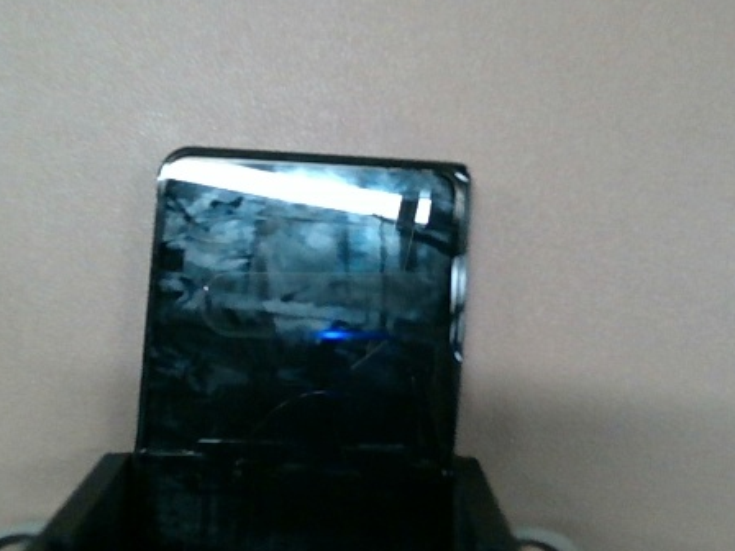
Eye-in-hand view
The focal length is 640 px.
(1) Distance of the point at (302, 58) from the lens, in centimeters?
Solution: ~15.6 centimeters
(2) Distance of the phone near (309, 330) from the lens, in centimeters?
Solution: ~14.2 centimeters
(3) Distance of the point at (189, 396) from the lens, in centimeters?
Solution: ~14.1 centimeters
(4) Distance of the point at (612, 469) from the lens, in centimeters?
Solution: ~15.5 centimeters
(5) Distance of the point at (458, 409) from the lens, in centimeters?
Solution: ~14.5 centimeters
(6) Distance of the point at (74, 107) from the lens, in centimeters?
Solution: ~15.4 centimeters
